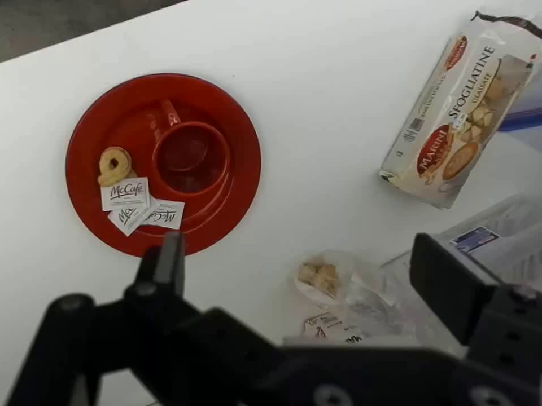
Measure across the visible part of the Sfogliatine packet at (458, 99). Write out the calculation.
Actual span ~ 11.1 cm
Edge pixels: (426, 81), (500, 122)
Apparent span = sqrt((500 - 426)**2 + (122 - 81)**2) = 85 px
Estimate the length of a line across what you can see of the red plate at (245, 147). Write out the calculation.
Actual span ~ 25.6 cm
Edge pixels: (65, 168), (260, 160)
Apparent span = sqrt((260 - 65)**2 + (168 - 160)**2) = 195 px
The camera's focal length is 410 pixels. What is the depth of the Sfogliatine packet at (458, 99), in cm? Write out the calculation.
Distance from the camera = focal length * actual span / apparent span = 410 * 11.1 / 85 = 53.5 cm
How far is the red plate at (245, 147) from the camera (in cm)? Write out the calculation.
Distance from the camera = focal length * actual span / apparent span = 410 * 25.6 / 195 = 53.8 cm
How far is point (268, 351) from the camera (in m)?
0.086
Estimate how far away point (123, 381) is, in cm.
66.9
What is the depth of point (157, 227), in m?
0.583
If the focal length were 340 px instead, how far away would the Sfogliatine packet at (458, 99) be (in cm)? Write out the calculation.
Distance from the camera = focal length * actual span / apparent span = 340 * 11.1 / 85 = 44.4 cm
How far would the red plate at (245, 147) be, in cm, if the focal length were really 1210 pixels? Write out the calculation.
Distance from the camera = focal length * actual span / apparent span = 1210 * 25.6 / 195 = 158.9 cm
